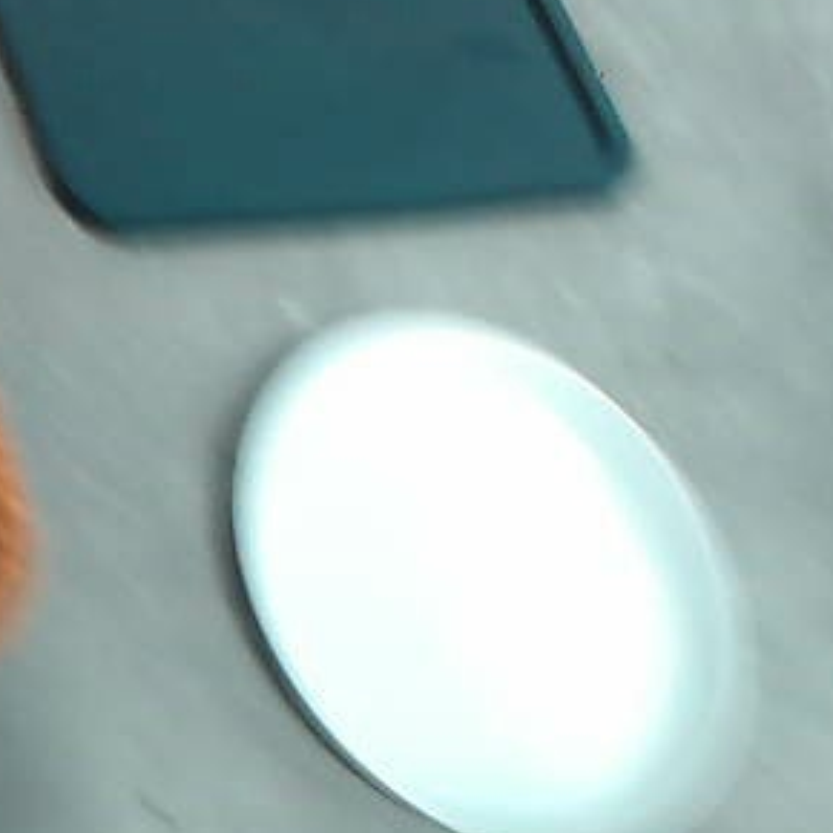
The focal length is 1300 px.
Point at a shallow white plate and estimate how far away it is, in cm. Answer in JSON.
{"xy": [492, 584], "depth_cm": 44.6}
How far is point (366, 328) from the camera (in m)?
0.451
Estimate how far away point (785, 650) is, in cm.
49.4
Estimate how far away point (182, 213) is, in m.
0.452
